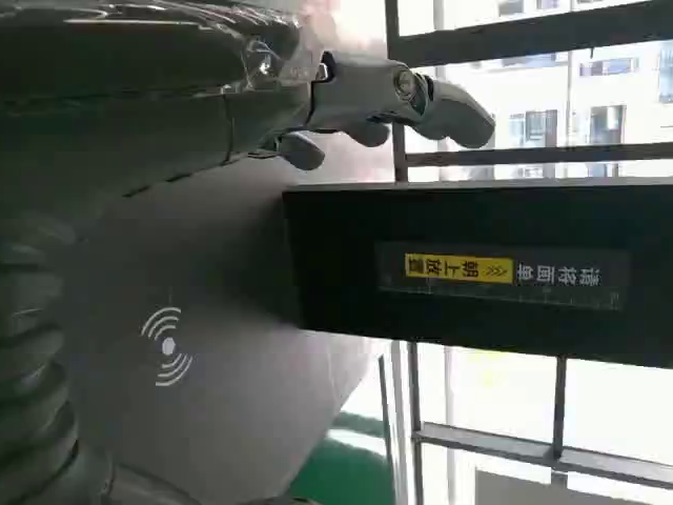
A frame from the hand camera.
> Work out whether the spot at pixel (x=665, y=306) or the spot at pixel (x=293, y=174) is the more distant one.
The farther one is the spot at pixel (x=293, y=174).
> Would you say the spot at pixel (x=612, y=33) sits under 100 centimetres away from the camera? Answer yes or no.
No
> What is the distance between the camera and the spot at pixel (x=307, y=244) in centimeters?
About 43.5 centimetres from the camera.
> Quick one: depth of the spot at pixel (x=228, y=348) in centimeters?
I'd estimate 37.5 centimetres.
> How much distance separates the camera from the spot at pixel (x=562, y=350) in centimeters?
35.4 centimetres or so.
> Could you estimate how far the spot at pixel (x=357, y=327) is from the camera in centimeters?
Roughly 43.2 centimetres.
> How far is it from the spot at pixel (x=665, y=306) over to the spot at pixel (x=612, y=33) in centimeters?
It's about 204.5 centimetres.
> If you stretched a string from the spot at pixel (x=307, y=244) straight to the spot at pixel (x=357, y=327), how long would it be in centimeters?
It's about 9.2 centimetres.
